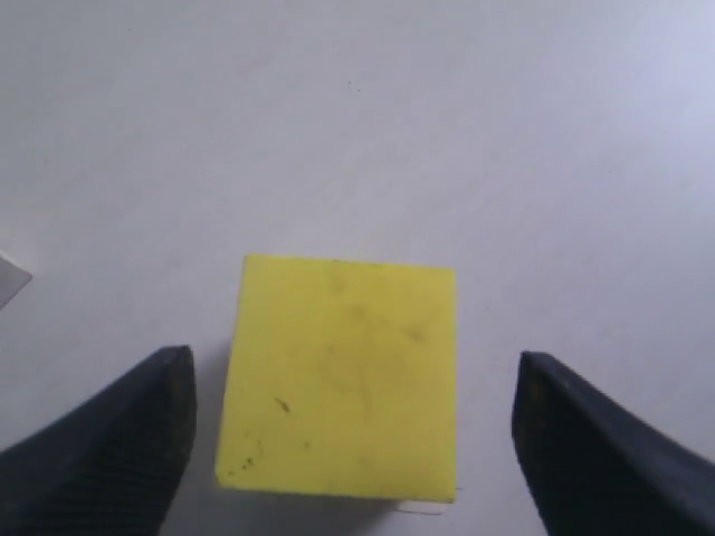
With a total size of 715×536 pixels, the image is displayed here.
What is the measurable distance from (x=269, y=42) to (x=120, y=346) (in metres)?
0.196

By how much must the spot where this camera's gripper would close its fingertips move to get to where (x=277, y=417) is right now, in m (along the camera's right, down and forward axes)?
(-0.021, 0.011, 0.018)

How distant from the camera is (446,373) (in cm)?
14.4

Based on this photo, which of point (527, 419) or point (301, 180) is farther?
point (301, 180)

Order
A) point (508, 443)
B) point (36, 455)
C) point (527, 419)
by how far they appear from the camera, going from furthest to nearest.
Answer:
point (508, 443)
point (527, 419)
point (36, 455)

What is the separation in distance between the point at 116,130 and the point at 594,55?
0.292 meters

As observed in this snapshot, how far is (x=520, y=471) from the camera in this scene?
26.8cm

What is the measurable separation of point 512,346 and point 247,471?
188mm

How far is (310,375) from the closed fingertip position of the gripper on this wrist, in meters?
0.026

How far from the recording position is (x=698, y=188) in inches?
12.70

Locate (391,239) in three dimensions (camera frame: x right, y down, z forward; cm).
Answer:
(2.0, -0.2, 30.3)

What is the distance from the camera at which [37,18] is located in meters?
0.335

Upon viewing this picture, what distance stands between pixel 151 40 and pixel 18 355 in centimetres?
19.2

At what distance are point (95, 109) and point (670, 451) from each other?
32.5cm

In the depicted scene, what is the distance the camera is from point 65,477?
7.0cm

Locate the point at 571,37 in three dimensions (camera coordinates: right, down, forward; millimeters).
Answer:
(136, -130, 351)

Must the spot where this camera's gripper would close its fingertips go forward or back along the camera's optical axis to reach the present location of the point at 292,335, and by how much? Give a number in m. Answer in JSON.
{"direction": "forward", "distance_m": 0.025}

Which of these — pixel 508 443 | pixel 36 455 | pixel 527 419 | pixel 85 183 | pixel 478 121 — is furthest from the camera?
pixel 478 121

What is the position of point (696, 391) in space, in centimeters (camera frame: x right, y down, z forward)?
(17.5, 7.6, 28.6)

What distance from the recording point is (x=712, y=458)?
0.904 ft

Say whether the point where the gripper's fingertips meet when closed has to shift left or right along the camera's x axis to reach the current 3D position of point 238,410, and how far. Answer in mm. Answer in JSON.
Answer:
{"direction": "left", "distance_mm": 31}

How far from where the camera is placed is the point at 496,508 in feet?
0.861

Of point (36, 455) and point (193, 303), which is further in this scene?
point (193, 303)

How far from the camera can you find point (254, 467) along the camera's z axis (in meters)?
0.133

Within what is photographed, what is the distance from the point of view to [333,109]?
0.326m

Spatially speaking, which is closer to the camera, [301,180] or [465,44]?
[301,180]

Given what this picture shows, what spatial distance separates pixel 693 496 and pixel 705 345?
26.9cm
